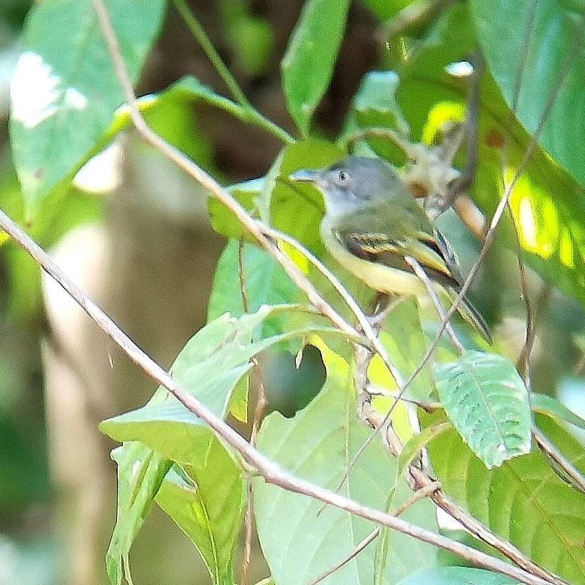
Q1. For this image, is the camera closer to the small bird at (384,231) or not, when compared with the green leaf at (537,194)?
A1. Nope

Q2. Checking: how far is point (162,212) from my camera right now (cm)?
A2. ~92.4 cm

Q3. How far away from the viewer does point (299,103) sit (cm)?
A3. ~69.9 cm

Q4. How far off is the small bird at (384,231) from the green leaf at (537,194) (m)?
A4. ~0.127 m

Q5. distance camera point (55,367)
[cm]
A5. ~91.0 cm

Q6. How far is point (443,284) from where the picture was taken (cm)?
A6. ~77.2 cm

